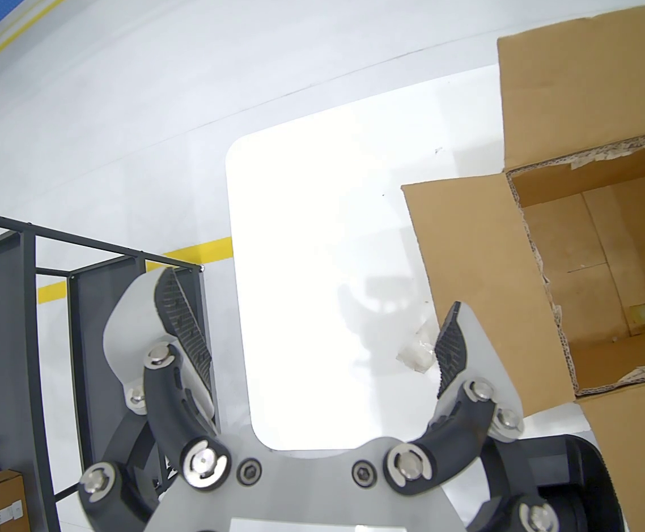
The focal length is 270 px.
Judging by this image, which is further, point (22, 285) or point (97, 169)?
point (97, 169)

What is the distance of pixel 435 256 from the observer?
0.816 ft

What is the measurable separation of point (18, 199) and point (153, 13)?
4.878 ft

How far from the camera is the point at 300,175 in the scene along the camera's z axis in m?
0.51

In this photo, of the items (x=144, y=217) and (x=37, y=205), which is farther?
(x=37, y=205)

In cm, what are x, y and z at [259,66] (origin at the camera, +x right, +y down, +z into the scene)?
(-30.9, -98.6, 134.2)

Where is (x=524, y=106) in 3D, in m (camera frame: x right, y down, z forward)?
(0.191, -0.151, 0.263)

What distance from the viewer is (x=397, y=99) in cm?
49.7

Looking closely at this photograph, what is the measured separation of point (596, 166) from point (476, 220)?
20.8cm

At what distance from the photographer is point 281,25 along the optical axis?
53.62 inches

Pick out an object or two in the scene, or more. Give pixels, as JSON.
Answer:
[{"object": "dark rack", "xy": [1, 347]}, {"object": "crumpled clear wrapper", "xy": [416, 349]}]

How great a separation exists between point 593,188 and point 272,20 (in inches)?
64.26

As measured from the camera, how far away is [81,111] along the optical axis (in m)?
1.56

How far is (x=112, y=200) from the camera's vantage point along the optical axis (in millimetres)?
1386

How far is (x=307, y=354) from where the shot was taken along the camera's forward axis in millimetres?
452

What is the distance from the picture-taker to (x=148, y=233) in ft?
4.28

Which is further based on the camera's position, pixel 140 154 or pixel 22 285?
pixel 140 154

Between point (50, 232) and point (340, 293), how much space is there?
746 mm
